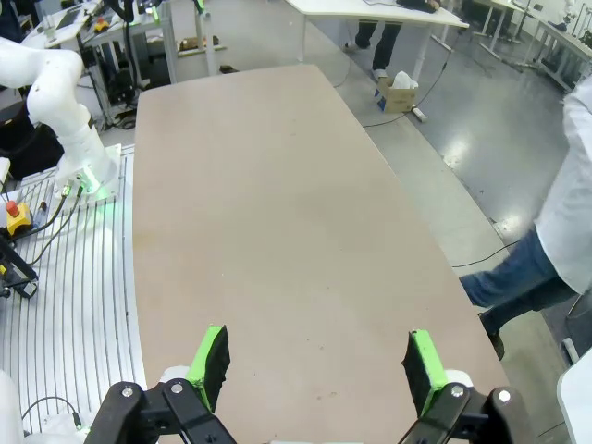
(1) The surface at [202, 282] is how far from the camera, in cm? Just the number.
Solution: 60.2
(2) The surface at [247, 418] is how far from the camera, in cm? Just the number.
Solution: 45.6
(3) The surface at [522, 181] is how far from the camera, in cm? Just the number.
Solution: 172.4
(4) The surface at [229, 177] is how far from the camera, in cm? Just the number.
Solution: 74.7
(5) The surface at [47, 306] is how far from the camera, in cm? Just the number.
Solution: 70.1
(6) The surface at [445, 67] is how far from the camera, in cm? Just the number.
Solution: 256.2
